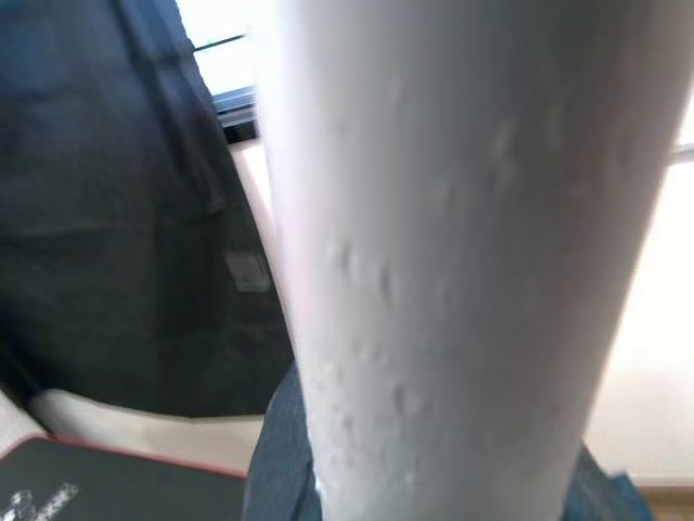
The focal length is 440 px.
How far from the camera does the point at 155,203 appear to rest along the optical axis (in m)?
0.624

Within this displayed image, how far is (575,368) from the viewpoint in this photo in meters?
0.055

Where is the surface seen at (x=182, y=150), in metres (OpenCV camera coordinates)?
(-0.224, -0.143, 0.596)

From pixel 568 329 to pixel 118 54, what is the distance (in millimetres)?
635

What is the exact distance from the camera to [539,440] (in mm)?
58

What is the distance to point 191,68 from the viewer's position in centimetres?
56.8

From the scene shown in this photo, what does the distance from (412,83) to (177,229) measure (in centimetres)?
65.8

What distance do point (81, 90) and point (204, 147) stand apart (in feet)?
0.531

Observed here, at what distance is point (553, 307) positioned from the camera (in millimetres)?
49

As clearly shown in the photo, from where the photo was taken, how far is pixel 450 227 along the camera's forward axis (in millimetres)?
45

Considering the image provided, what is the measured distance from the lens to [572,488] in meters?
0.066

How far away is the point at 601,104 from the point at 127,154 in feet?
2.140

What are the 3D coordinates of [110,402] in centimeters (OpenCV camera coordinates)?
(-46.2, 28.5, 85.2)

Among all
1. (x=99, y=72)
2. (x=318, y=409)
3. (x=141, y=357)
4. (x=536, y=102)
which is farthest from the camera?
(x=141, y=357)

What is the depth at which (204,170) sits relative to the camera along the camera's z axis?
2.022 feet

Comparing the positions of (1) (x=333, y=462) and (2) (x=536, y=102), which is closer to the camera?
(2) (x=536, y=102)

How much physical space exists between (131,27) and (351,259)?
0.615 metres

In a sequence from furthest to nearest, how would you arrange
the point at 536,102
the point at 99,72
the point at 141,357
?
the point at 141,357
the point at 99,72
the point at 536,102

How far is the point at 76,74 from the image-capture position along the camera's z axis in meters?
0.552

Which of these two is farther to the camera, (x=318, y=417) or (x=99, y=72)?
(x=99, y=72)

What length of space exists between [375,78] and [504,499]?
0.192 ft

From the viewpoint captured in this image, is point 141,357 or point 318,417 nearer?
point 318,417

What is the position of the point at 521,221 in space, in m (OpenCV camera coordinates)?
(0.017, -0.003, 0.044)
